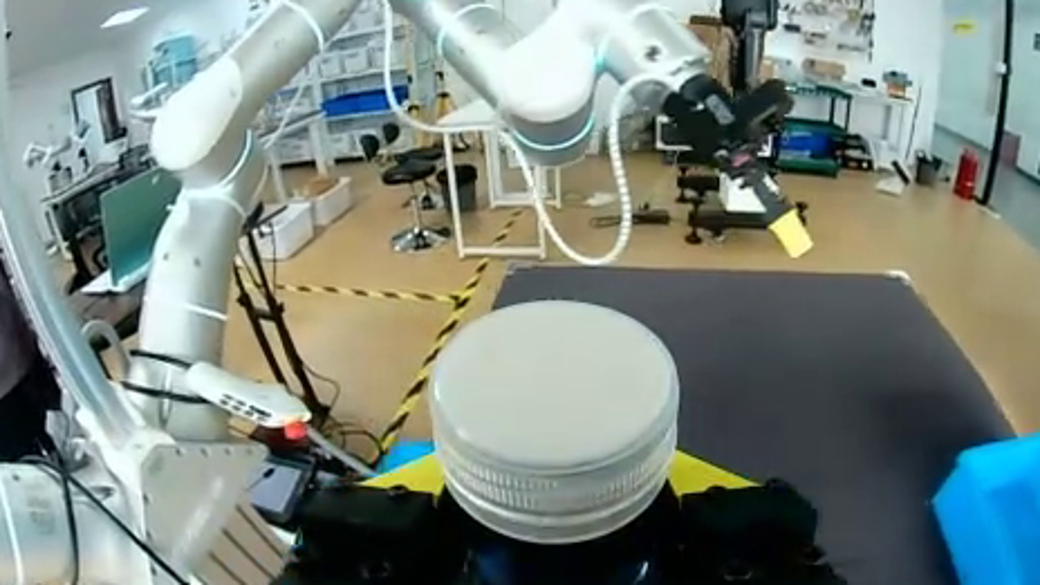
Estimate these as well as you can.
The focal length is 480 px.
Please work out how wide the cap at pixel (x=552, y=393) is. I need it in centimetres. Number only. 3.9
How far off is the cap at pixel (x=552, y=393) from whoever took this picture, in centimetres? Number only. 7.4
